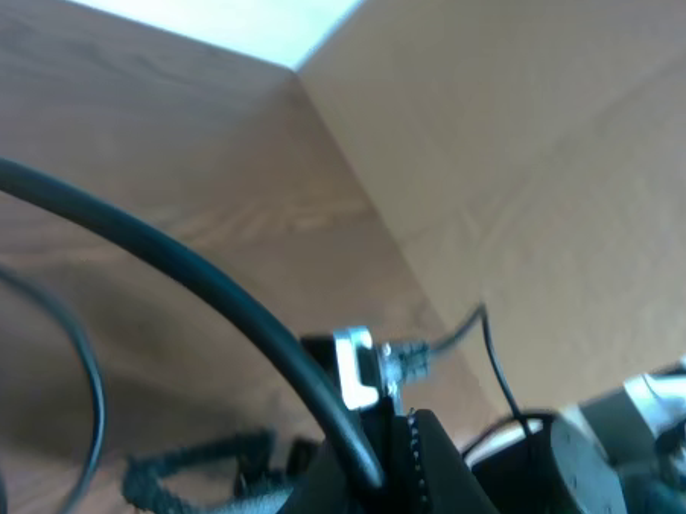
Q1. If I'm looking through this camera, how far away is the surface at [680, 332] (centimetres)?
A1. Approximately 72.2 cm.

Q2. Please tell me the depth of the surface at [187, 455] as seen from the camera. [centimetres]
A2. Approximately 25.9 cm.

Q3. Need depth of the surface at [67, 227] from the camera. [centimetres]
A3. Approximately 46.6 cm.

